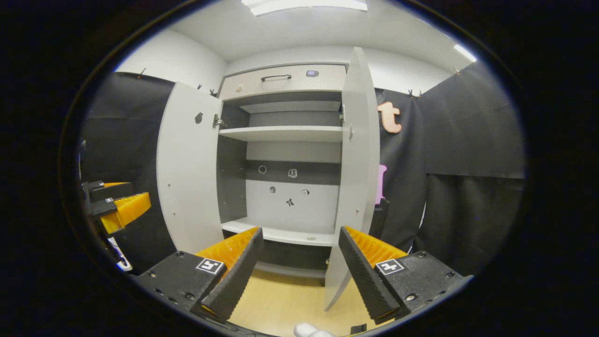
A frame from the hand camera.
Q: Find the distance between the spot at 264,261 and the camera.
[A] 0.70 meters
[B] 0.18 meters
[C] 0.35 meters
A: [A]
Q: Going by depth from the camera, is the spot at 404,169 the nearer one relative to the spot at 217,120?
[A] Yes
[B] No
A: [B]
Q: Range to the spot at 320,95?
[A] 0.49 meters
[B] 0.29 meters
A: [A]
